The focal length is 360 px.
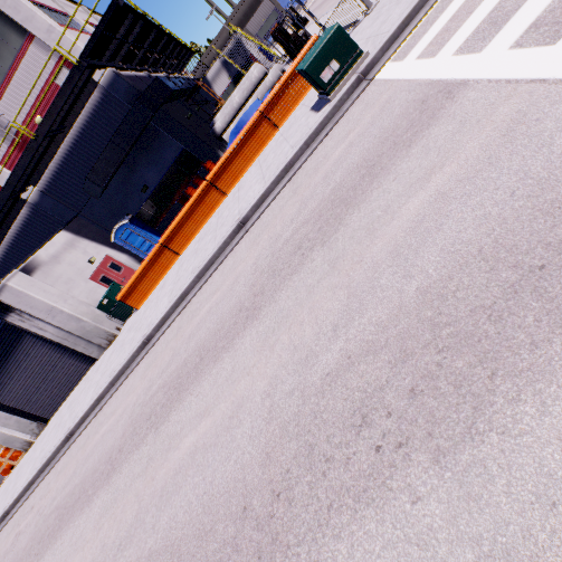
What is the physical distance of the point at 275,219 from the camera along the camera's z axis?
857 cm

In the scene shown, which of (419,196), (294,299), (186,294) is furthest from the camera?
(186,294)

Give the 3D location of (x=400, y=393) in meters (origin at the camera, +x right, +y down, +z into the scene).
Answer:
(1.05, 0.97, 3.13)

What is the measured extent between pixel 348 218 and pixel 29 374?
18.7m

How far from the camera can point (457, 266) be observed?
130 inches

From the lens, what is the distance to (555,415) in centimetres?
213

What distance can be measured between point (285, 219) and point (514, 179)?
17.0ft

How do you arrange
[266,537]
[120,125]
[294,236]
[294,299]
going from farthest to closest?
[120,125], [294,236], [294,299], [266,537]

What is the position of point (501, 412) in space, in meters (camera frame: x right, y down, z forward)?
(1.49, 0.88, 2.38)

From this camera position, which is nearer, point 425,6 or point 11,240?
point 425,6

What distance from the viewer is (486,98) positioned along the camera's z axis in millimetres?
4268

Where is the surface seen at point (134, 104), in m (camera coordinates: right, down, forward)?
(-7.40, -9.04, 18.14)

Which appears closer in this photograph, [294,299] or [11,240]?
[294,299]

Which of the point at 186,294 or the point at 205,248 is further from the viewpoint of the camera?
the point at 205,248

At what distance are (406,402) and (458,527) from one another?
3.02 ft

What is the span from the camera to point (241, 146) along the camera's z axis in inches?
526

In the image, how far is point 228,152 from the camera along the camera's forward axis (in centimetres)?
1338

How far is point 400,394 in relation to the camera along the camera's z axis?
3120mm

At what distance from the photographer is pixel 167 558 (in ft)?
15.6

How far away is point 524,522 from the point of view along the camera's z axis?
202 centimetres

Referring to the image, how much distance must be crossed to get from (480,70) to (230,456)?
6.25m

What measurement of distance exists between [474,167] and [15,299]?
17556mm

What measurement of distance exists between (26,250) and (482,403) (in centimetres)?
2661
